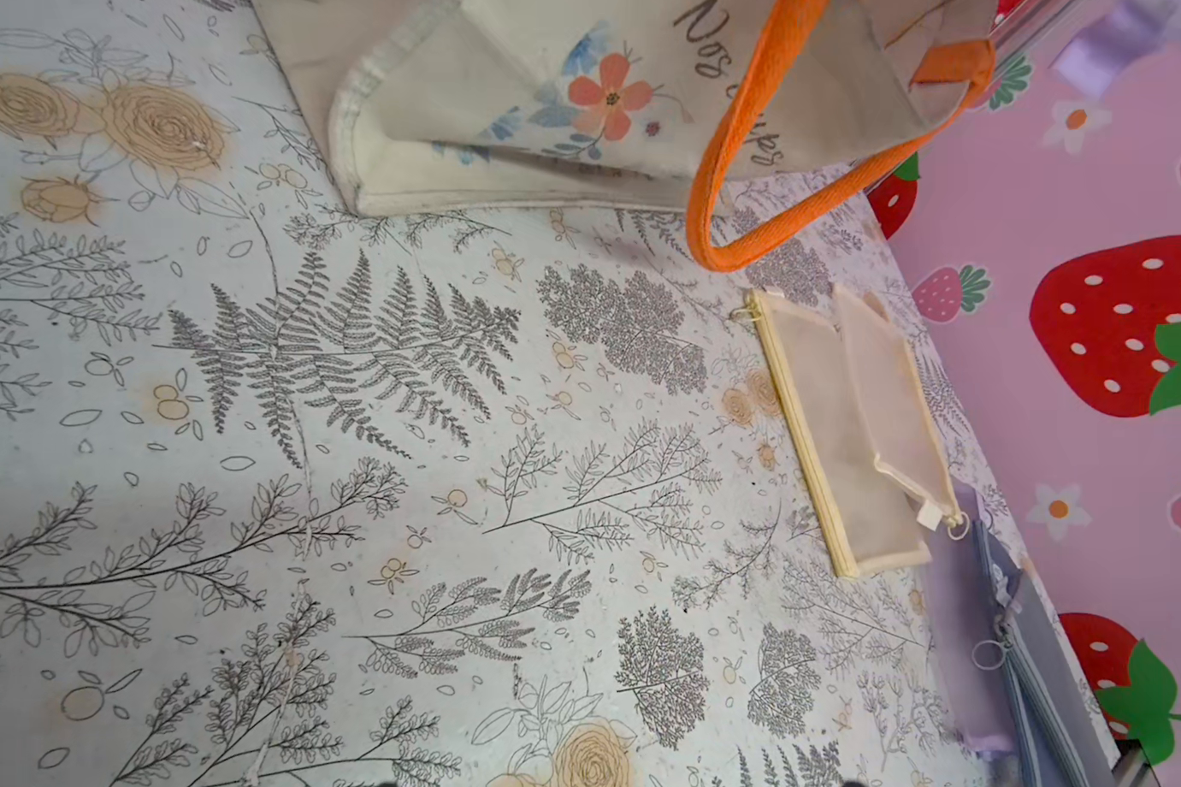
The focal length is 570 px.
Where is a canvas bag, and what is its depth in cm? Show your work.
Location: (501, 75)
Edge pixels: (300, 106), (962, 106)
Span in pixels = 962 − 300 = 662 px
Actual span ≈ 32.2 cm
Depth = focal length × actual span / span in pixels = 570 × 32.2 / 662 = 27.7 cm
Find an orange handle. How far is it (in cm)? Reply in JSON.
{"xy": [957, 61], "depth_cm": 29.5}
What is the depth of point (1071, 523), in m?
0.633
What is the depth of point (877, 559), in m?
0.422
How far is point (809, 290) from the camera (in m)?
0.541
